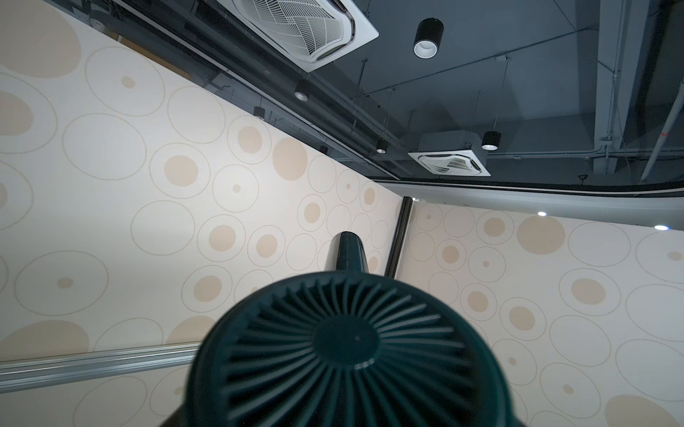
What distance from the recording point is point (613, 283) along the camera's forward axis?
1.835 ft

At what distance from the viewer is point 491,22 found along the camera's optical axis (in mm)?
2374

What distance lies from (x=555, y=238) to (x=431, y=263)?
1.170 feet

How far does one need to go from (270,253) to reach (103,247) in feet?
1.06

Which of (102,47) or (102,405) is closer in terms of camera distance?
(102,47)

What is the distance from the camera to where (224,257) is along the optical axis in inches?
22.13

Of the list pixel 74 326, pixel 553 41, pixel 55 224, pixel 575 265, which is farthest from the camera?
pixel 553 41

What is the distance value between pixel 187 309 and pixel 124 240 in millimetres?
184

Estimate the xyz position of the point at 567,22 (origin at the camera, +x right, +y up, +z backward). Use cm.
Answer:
(209.4, 164.1, -218.6)

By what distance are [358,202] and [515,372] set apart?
63.0 centimetres

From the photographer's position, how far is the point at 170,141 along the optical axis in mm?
465

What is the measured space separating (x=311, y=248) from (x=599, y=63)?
9.522 feet

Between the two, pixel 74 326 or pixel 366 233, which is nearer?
pixel 74 326

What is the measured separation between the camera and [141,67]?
1.384ft

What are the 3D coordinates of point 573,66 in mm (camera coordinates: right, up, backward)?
(2512, 1478, -2554)

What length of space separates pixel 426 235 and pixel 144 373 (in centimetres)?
88.3

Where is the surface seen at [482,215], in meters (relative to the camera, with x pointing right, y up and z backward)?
(0.477, -0.006, -0.796)

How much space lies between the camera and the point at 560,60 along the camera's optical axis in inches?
100.05

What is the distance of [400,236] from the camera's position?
0.97 meters

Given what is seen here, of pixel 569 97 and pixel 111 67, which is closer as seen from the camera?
pixel 111 67

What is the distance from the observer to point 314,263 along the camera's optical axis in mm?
739

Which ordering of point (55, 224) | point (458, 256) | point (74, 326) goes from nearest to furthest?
1. point (55, 224)
2. point (74, 326)
3. point (458, 256)

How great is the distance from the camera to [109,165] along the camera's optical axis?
0.41m
